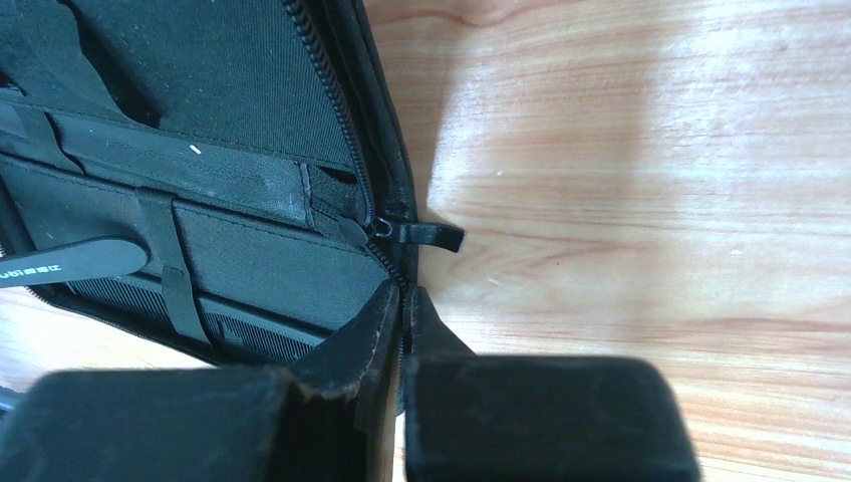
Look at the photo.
Distance of the black case at <202, 143> from the gripper fingertips? -> Approx. 3.3 inches.
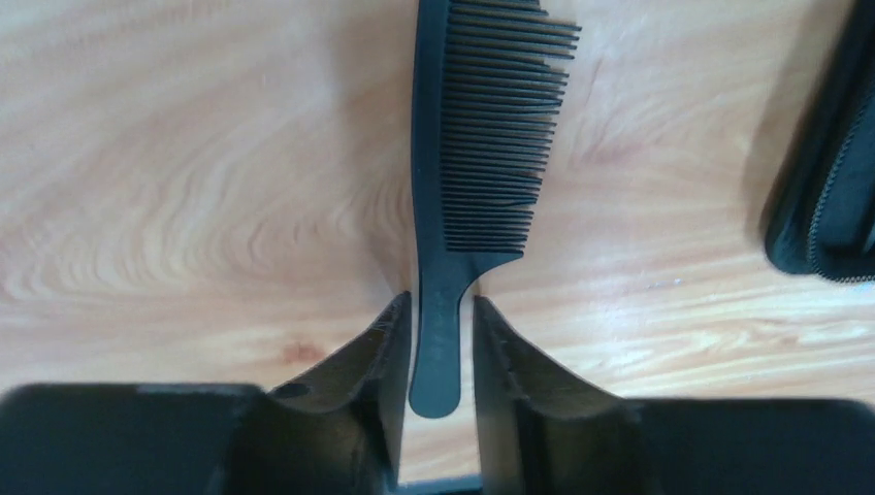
Distance of the black comb at <487, 85> from the gripper fingertips? -> Approx. 2.9 inches.
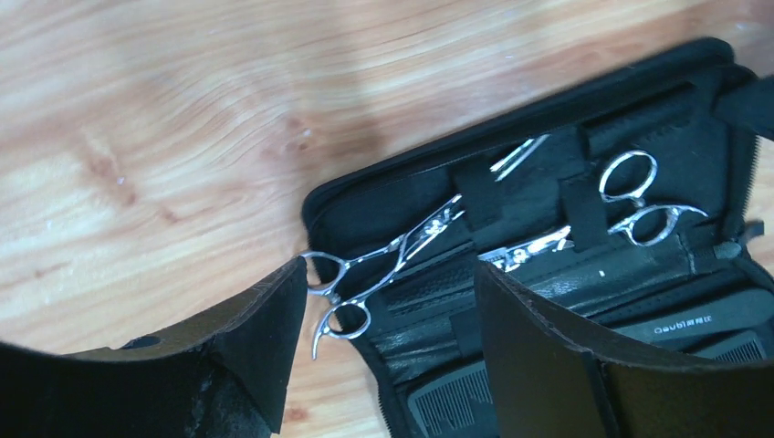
Distance of the black zippered case at <681, 107> from the gripper fingertips? -> Approx. 6.2 inches.
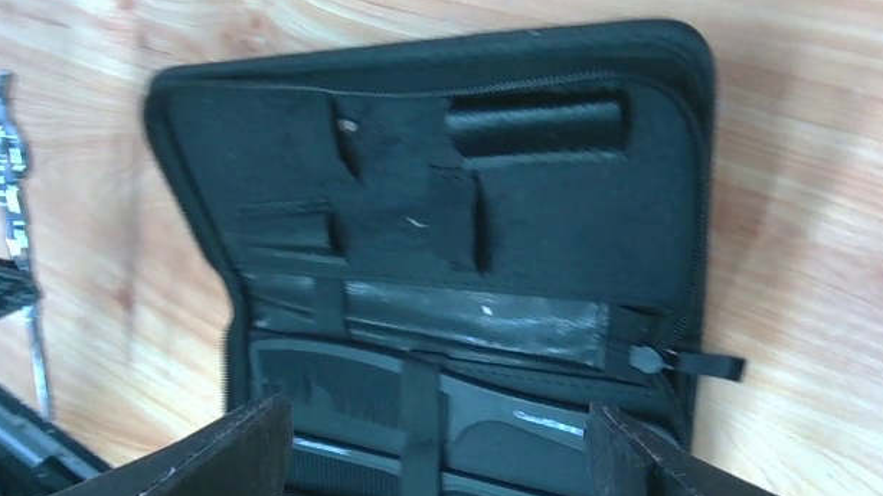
Distance of the black zippered case at <442, 189> from the gripper fingertips? -> Approx. 3.8 inches.
